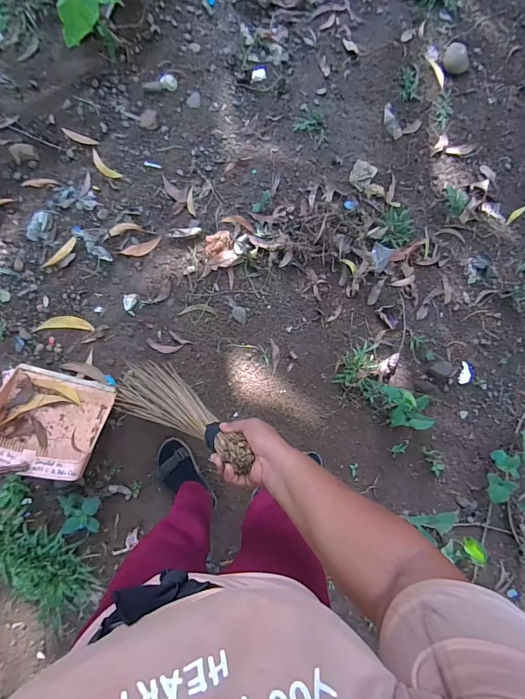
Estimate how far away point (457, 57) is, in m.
1.320
